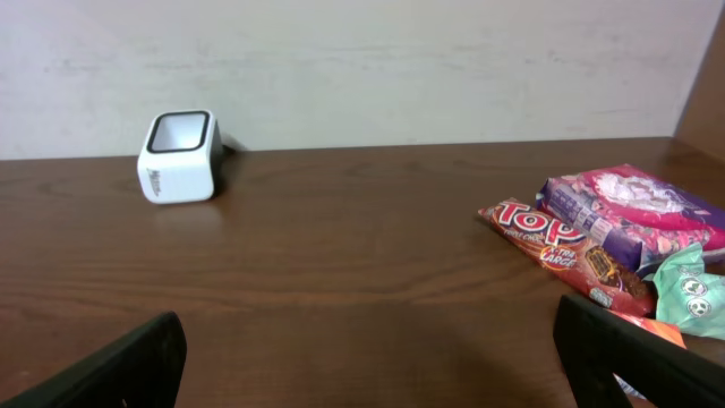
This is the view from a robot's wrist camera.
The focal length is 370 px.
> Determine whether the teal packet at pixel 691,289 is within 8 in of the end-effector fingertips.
no
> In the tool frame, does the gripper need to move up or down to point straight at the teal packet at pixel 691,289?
down
